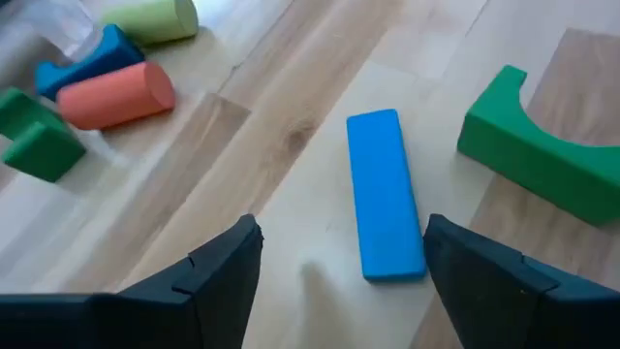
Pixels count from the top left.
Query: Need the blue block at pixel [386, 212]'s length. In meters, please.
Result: ~0.08 meters
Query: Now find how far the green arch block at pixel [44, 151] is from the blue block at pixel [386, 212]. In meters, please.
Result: ~0.21 meters
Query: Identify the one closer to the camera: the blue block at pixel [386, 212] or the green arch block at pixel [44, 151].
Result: the blue block
